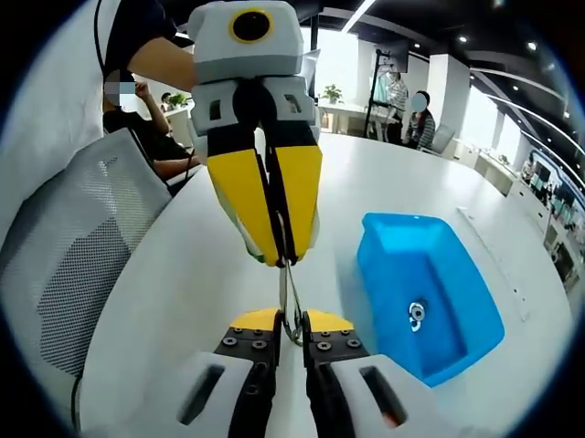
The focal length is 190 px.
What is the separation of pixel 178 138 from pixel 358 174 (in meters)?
3.458

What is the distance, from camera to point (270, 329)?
80 mm

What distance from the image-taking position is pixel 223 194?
0.223ft

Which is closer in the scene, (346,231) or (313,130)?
(313,130)

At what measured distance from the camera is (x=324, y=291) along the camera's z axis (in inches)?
6.84

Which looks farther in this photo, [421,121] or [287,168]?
[421,121]

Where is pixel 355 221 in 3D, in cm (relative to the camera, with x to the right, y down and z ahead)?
(8.5, -0.3, 25.9)

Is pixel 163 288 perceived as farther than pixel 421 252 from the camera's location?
No

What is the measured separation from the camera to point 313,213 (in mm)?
71

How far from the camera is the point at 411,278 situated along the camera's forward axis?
182 millimetres

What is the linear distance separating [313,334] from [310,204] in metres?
0.059

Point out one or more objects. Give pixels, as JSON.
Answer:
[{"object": "grey mesh chair", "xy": [82, 264]}]

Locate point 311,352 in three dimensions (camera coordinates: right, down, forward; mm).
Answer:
(7, 53, 66)

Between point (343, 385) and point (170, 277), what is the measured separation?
19.3 cm

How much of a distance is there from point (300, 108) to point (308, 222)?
2.82 inches

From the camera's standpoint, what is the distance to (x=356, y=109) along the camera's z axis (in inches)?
75.78

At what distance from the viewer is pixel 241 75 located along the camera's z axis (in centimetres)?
10.1

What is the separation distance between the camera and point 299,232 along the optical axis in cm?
6.8
